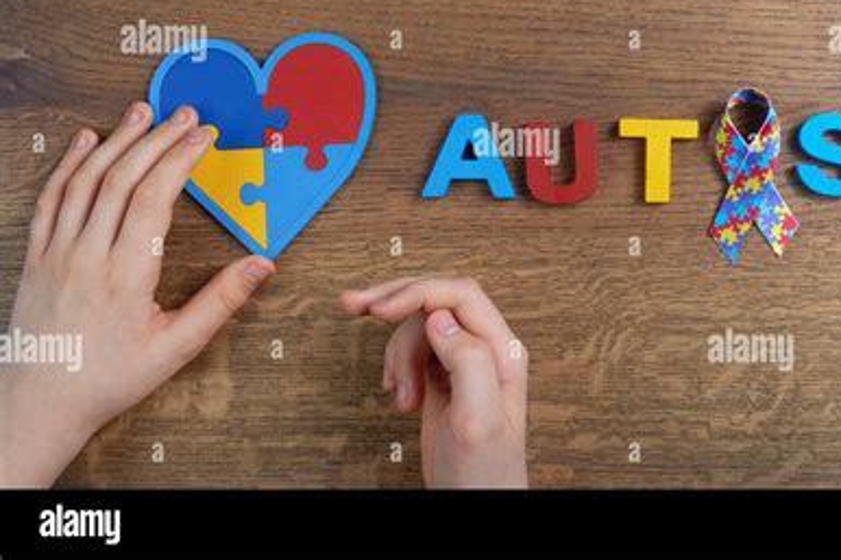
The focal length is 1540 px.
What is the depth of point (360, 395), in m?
0.803
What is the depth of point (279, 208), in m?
0.793
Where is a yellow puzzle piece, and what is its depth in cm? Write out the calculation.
Position in the image: (232, 181)
Edges: (208, 127), (264, 247)
Apparent span = sqrt((264 - 208)^2 + (247 - 127)^2) = 132 px
True span ≈ 6.8 cm
Distance from the camera = focal length * true span / apparent span = 1540 * 6.8 / 132 = 79.3 cm
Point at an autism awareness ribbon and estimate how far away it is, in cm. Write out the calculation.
Position in the image: (750, 181)
Edges: (737, 260), (748, 90)
Apparent span = sqrt((748 - 737)^2 + (260 - 90)^2) = 170 px
True span ≈ 9.0 cm
Distance from the camera = focal length * true span / apparent span = 1540 * 9.0 / 170 = 81.5 cm
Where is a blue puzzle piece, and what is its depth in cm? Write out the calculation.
Position in the image: (216, 94)
Edges: (164, 62), (282, 129)
Apparent span = sqrt((282 - 164)^2 + (129 - 62)^2) = 136 px
True span ≈ 7.0 cm
Distance from the camera = focal length * true span / apparent span = 1540 * 7.0 / 136 = 79.3 cm
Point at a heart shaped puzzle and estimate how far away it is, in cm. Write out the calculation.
Position in the image: (271, 129)
Edges: (253, 251), (290, 38)
Apparent span = sqrt((290 - 253)^2 + (251 - 38)^2) = 216 px
True span ≈ 11.2 cm
Distance from the camera = focal length * true span / apparent span = 1540 * 11.2 / 216 = 79.9 cm
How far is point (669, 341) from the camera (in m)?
0.809
